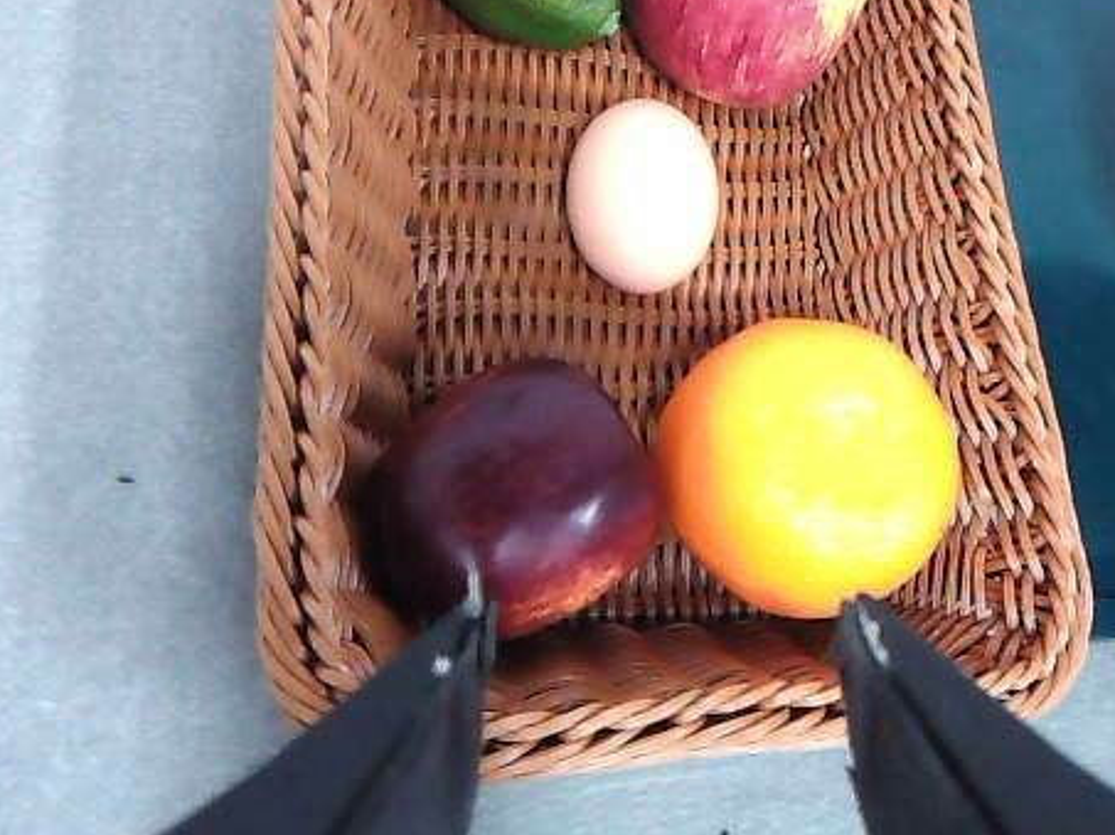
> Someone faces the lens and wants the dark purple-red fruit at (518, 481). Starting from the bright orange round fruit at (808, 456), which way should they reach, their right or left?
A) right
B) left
A) right
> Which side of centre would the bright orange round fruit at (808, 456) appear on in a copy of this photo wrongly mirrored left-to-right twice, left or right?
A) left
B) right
B) right
